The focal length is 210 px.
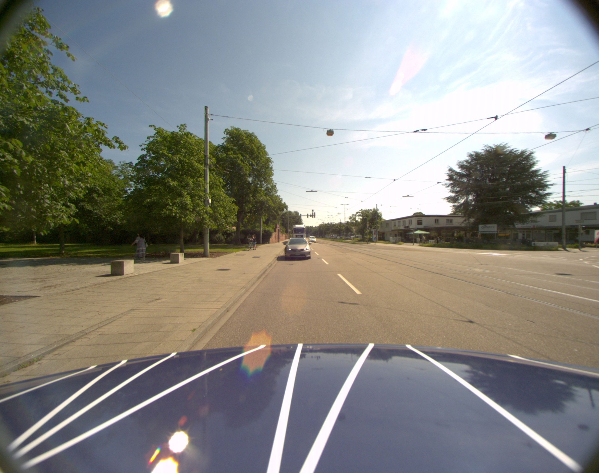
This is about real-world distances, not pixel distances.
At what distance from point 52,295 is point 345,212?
5538cm

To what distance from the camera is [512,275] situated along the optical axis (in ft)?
30.5

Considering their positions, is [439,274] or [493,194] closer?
[439,274]

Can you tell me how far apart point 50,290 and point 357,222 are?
72662mm

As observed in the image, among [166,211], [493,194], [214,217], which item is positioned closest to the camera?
[166,211]

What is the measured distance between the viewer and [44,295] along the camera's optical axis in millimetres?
5344

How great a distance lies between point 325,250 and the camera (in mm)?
24037

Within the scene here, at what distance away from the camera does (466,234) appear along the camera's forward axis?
48.2 metres

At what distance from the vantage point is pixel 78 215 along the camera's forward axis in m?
13.9

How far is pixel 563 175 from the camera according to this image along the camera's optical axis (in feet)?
97.6

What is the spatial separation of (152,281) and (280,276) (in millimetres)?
4508

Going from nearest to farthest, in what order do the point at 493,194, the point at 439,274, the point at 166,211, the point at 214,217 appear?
the point at 439,274 → the point at 166,211 → the point at 214,217 → the point at 493,194

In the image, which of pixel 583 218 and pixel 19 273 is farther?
pixel 583 218

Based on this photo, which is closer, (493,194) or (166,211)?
(166,211)

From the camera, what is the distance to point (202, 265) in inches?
434

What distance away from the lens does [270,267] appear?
10934mm

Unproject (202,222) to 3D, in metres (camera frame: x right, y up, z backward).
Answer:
(-6.39, 1.08, -13.68)

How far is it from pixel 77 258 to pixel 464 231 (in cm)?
6242

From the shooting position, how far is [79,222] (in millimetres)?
14077

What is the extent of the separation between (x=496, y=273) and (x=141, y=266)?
17.0m

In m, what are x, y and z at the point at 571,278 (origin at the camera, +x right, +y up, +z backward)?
(10.97, -1.62, -8.50)

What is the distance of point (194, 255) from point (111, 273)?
30.2ft

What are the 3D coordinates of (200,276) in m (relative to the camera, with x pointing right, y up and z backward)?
(-3.92, -1.49, -8.25)
